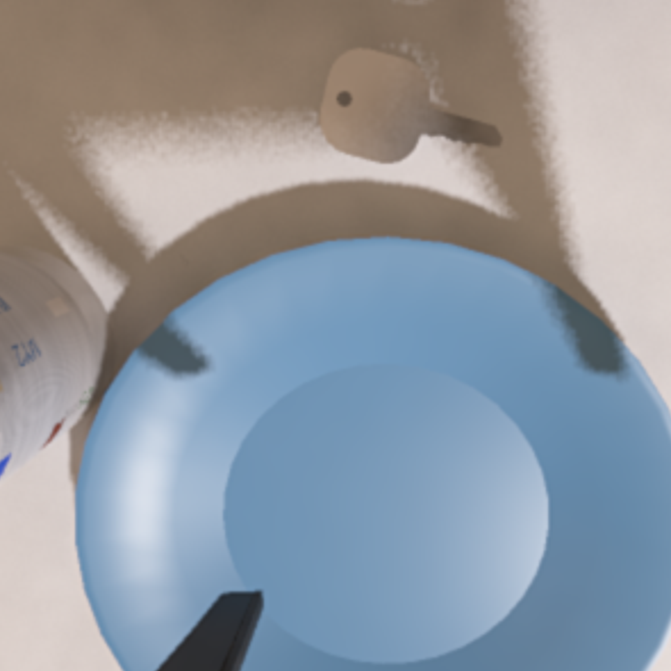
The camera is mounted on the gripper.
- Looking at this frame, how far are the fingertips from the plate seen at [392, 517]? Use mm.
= 74
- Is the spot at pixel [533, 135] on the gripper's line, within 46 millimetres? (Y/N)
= N
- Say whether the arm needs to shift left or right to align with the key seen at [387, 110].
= left
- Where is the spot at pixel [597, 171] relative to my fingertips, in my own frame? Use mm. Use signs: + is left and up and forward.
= (-33, 89, 71)
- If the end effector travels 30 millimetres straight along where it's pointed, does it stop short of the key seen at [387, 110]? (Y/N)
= Y
